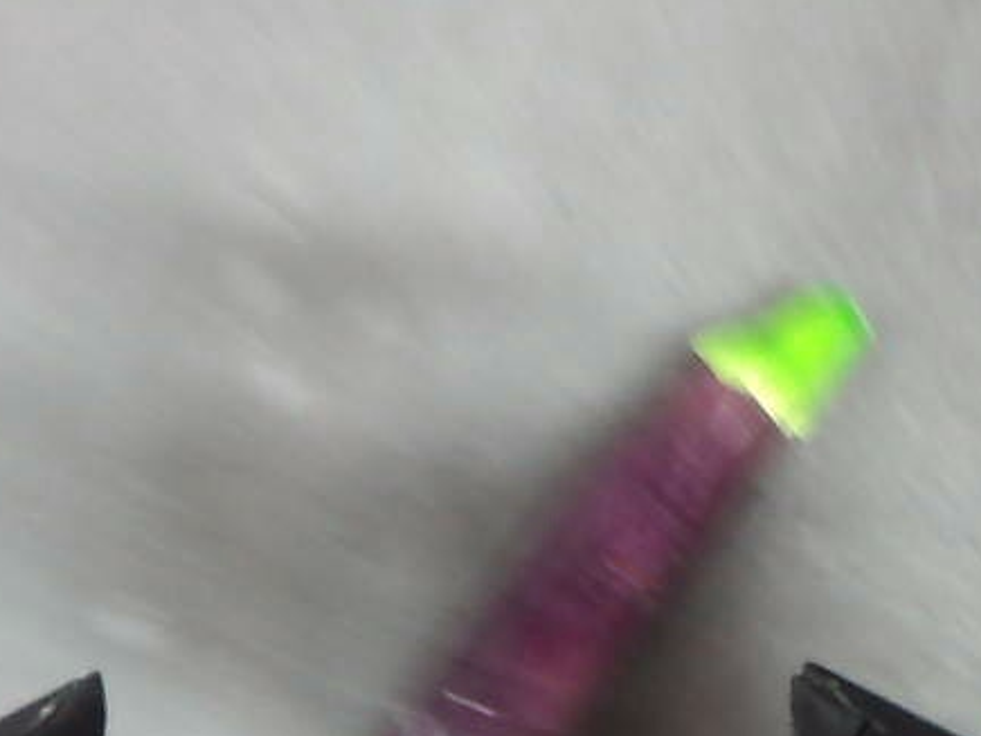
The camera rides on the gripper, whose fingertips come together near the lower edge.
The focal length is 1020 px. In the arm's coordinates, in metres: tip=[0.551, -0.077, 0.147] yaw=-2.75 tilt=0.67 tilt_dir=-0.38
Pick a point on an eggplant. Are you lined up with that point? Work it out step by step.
Eggplant: at (581, 608)
Going straight down, the gripper lands at: (721, 648)
Error right in the picture ≈ -0.021 m
Error up in the picture ≈ 0.010 m
Picture right, in the arm's axes = (cos(yaw), sin(yaw)) = (cos(-2.75), sin(-2.75)) = (-0.924, -0.382)
Picture up, in the arm's axes = (-sin(yaw), cos(yaw)) = (0.382, -0.924)
Move = error right * picture right + error up * picture up = -0.021 * (-0.924, -0.382) + 0.010 * (0.382, -0.924) = (0.023, -0.001) m
Target = tip + move = (0.551, -0.077) + (0.023, -0.001) = (0.574, -0.078) m
Distance to move = sqrt(0.023^2 + (-0.001)^2) = 0.023 m
Lined up (within 0.02 m)? 0.023 >= 0.02, so no
